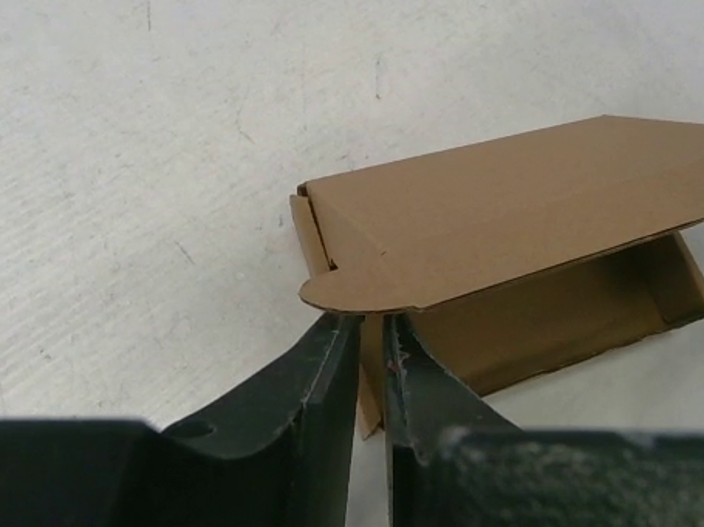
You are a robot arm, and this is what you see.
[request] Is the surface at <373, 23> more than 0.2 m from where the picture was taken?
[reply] yep
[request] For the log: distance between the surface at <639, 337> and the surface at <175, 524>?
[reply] Best guess: 0.216 m.
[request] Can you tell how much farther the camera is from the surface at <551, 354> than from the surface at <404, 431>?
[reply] 0.142 m behind.
